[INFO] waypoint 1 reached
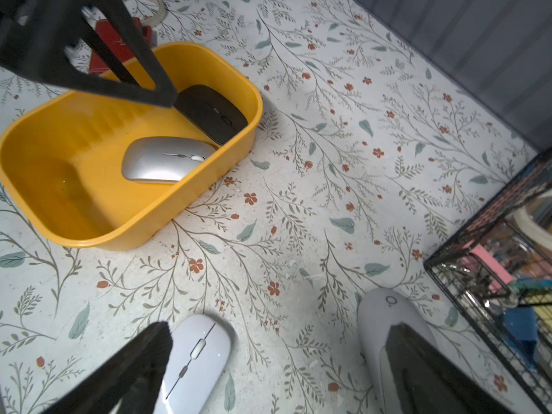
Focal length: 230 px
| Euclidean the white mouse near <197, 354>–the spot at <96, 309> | 11.4 cm |
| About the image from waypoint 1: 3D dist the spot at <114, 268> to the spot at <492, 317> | 40.8 cm |
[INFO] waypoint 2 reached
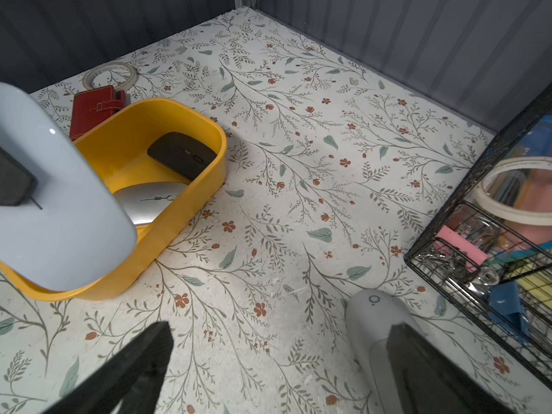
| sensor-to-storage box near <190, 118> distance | 32.3 cm |
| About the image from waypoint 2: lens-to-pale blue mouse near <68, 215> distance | 13.1 cm |
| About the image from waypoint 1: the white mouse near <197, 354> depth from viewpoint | 20.7 cm |
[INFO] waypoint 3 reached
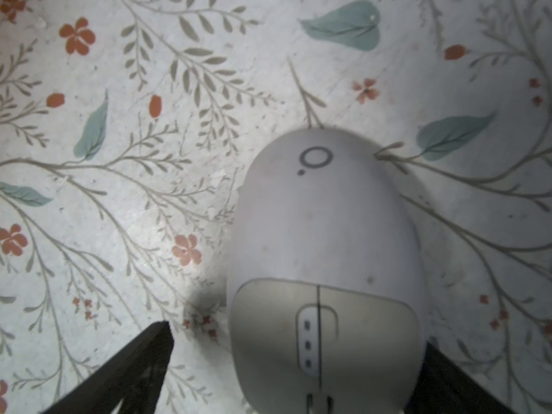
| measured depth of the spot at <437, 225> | 9.4 cm |
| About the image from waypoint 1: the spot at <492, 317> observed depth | 24.7 cm |
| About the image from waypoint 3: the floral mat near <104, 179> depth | 11.0 cm |
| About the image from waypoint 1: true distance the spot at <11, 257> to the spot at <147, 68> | 24.3 cm |
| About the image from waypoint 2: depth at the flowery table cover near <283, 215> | 31.5 cm |
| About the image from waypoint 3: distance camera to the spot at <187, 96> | 10.3 cm |
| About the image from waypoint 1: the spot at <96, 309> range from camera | 23.3 cm |
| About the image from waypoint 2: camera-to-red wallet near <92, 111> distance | 38.3 cm |
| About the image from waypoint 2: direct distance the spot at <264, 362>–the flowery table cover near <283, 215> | 15.8 cm |
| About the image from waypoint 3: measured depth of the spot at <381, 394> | 7.1 cm |
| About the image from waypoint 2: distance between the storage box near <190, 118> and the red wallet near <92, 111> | 19.1 cm |
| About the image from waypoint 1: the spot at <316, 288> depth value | 25.8 cm |
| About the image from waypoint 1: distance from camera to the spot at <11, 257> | 24.4 cm |
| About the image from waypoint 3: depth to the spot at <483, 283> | 9.3 cm |
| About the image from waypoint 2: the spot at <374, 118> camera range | 41.0 cm |
